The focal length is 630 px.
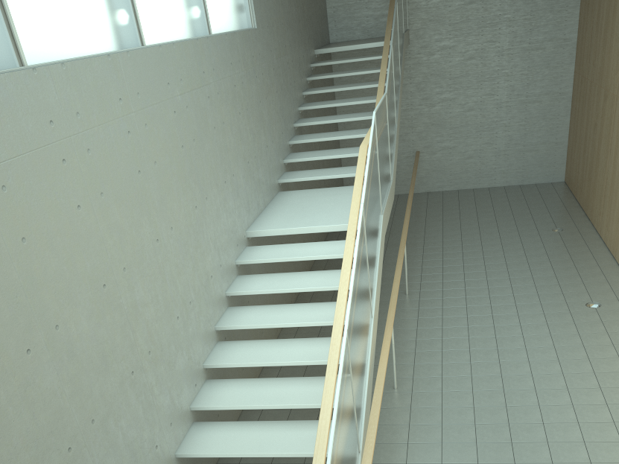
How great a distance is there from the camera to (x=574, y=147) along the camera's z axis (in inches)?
520

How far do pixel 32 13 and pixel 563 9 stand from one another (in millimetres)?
11521

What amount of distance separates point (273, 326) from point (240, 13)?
12.9 feet

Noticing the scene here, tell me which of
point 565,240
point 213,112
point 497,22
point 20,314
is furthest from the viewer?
point 497,22

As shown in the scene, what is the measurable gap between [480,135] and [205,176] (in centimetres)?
912

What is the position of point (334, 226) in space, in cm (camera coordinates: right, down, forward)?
(27, -5, 733)

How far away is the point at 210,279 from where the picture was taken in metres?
6.27

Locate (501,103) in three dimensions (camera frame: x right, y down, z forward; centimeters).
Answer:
(388, -245, 1401)

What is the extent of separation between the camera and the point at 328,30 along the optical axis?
14.2 metres

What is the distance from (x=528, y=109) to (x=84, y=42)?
1102 cm

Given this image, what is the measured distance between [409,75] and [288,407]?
10243mm

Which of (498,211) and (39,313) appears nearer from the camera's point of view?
(39,313)

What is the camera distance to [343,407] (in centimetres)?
406

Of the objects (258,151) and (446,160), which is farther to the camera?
(446,160)

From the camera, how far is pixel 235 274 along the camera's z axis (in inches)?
276

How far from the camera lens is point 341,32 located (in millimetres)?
14220

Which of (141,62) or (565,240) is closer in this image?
(141,62)

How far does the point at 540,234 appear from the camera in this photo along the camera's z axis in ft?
36.5

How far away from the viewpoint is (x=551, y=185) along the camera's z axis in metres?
14.0

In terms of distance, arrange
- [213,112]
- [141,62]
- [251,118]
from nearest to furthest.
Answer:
[141,62]
[213,112]
[251,118]

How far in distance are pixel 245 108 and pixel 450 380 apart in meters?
3.87

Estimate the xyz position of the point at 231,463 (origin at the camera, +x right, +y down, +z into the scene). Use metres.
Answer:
(-0.77, 2.16, 5.80)

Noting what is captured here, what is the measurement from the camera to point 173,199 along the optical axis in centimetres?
565
